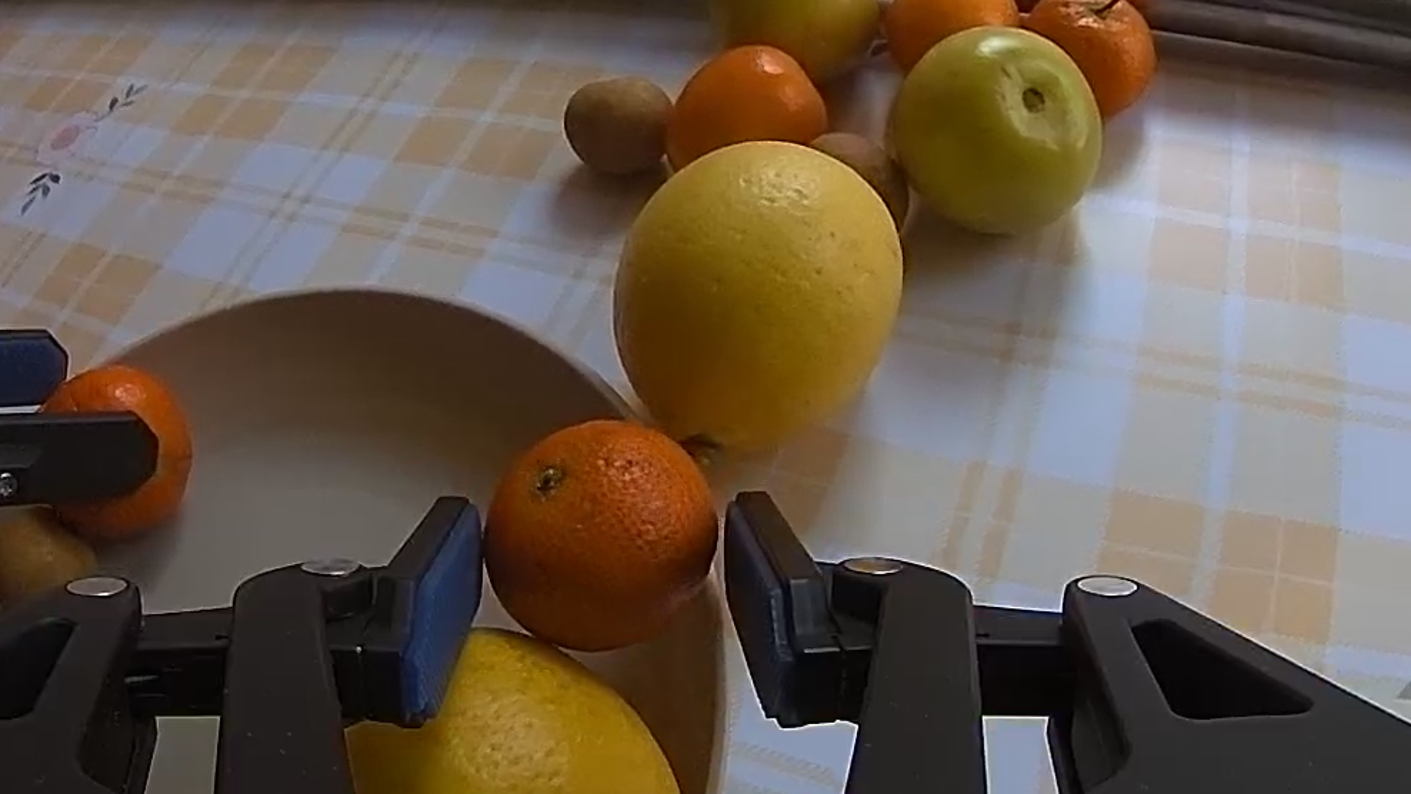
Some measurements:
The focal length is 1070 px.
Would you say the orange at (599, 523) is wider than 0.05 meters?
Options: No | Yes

No

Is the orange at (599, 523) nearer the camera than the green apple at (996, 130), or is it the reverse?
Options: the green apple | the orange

the orange

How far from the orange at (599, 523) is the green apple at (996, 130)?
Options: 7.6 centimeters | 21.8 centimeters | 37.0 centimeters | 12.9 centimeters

12.9 centimeters

